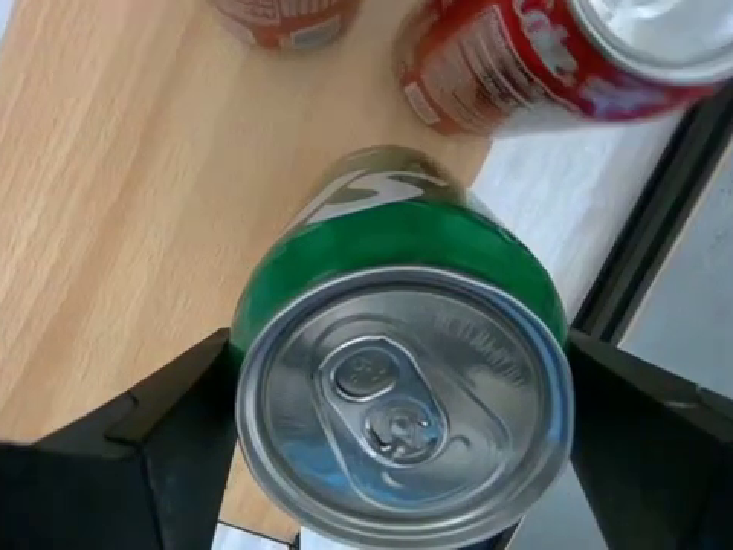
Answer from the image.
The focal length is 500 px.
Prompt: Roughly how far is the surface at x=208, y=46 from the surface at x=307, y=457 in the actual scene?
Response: 7.0 inches

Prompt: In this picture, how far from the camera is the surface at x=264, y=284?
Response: 3.4 inches

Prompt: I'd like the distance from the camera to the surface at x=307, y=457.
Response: 3.3 inches

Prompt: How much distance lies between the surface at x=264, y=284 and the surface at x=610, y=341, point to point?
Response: 10.1 inches

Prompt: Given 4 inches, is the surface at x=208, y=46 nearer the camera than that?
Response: nope

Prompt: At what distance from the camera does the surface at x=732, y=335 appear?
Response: 12.7 inches

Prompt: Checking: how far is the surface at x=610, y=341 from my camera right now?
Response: 11.3 inches

